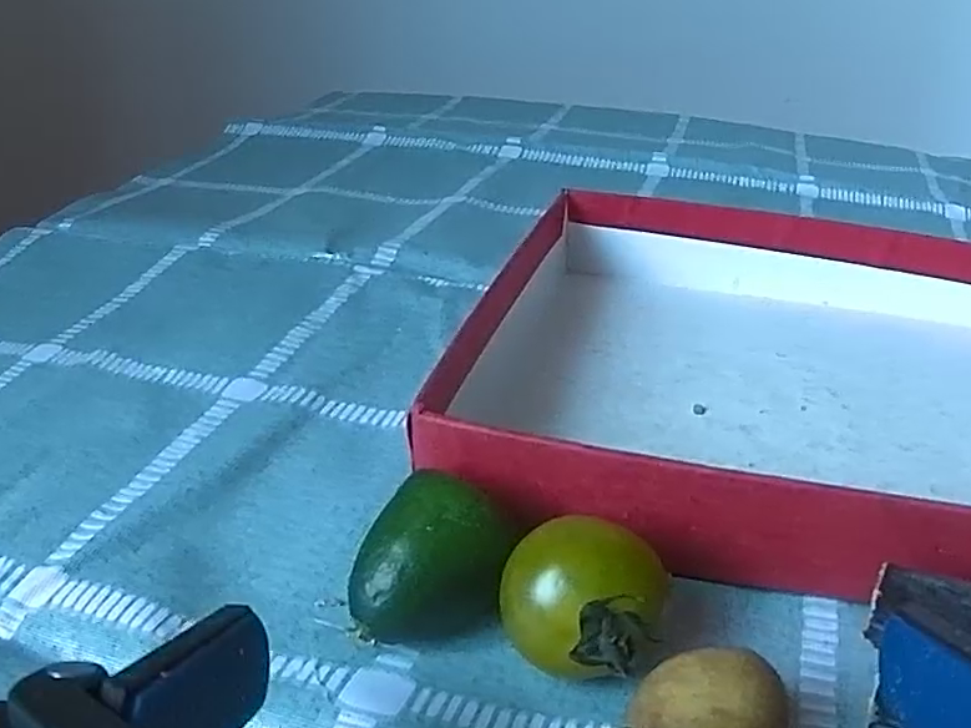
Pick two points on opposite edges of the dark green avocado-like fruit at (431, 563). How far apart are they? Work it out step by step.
Actual size ≈ 3.6 cm
Endpoints: (408, 639), (458, 477)
Apparent size = √((458 - 408)² + (639 - 477)²) = 170 px
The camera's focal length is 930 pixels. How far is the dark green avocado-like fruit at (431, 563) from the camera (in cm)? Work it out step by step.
Depth = focal length · actual size / apparent size = 930 · 3.6 / 170 = 19.7 cm
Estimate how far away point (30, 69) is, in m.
0.805
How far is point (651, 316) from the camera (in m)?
0.340
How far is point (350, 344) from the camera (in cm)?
31.4
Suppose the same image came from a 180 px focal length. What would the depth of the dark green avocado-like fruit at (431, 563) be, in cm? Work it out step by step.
Depth = focal length · actual size / apparent size = 180 · 3.6 / 170 = 3.8 cm
